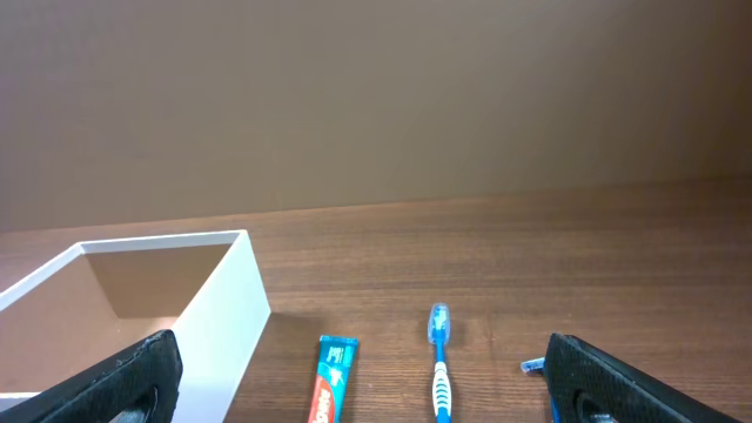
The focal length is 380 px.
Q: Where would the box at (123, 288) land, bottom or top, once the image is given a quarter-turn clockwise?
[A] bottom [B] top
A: B
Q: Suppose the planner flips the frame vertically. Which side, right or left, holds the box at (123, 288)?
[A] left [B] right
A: A
